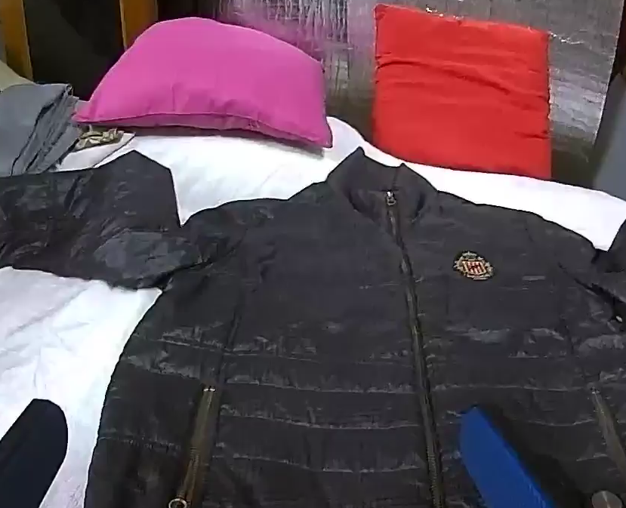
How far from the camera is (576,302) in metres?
0.444

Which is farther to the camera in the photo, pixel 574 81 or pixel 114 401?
pixel 574 81

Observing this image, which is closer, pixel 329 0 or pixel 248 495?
pixel 248 495

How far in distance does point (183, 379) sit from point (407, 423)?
17.7cm

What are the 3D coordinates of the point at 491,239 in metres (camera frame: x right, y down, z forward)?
(0.225, -0.019, 0.551)

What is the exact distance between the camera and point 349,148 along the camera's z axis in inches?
27.80

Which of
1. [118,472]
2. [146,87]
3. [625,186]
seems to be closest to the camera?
[118,472]

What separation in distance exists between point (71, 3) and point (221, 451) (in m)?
0.940

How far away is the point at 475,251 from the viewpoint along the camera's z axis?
0.531 m

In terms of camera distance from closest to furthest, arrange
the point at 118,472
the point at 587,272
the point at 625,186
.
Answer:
the point at 118,472
the point at 587,272
the point at 625,186

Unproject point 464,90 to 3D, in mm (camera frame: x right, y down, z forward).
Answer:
(305, -322, 851)

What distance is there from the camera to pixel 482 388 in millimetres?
353

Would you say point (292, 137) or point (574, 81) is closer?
point (292, 137)

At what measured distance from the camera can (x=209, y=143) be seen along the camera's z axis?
67.3 cm

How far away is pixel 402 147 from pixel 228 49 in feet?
1.181

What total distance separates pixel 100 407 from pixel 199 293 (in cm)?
14.6

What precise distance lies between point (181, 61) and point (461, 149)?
1.714 ft

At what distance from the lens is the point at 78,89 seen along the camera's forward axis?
2.966 ft

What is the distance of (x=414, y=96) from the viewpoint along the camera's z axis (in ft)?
2.827

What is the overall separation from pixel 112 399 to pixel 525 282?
42.7 centimetres

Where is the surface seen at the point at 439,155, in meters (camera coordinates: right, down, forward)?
(0.237, -0.184, 0.832)

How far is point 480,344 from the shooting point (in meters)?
0.398

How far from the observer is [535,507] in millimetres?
70
